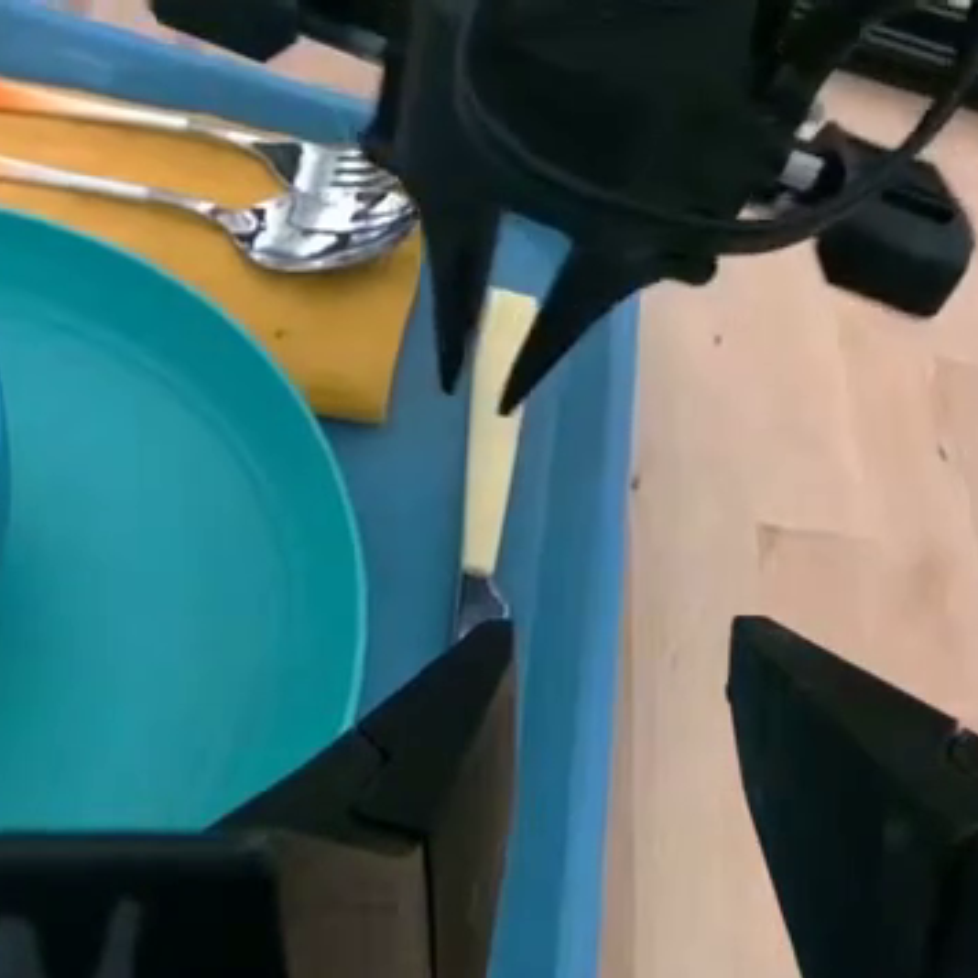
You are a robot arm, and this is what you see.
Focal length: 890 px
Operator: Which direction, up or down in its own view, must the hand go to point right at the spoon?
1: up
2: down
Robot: 1
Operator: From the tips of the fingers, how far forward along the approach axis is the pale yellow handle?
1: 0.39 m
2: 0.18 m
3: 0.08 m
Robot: 2
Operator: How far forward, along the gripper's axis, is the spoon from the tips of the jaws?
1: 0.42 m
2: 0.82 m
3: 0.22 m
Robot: 3
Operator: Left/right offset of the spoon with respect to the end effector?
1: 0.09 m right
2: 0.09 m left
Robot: 2
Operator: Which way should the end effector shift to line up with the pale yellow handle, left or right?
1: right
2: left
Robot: 2
